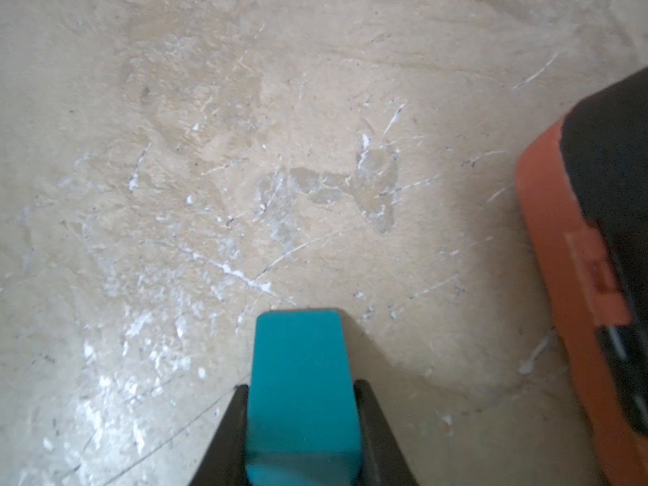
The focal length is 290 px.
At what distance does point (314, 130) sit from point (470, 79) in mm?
69

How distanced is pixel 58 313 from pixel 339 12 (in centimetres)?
15.7

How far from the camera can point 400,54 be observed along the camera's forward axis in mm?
126

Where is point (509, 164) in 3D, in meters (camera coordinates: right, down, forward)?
(0.073, -0.030, 0.124)

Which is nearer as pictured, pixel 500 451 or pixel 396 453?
pixel 396 453

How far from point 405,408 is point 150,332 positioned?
0.09 meters

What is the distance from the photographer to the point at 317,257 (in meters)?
0.11

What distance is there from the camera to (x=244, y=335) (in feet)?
0.34

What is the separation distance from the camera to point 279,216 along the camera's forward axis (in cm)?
11.0

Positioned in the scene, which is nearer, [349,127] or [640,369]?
[640,369]

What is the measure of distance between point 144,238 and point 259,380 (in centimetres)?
6.5

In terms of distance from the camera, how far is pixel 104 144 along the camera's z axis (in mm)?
106

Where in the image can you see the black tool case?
(645, 203)

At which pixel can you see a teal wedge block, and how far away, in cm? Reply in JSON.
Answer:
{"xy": [300, 360], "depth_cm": 9.0}

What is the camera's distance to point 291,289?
107mm

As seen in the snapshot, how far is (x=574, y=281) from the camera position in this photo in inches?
3.71

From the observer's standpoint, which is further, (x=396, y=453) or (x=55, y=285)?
(x=55, y=285)

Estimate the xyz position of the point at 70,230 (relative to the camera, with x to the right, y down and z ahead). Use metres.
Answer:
(-0.095, -0.004, 0.100)

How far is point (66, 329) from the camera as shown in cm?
9.6
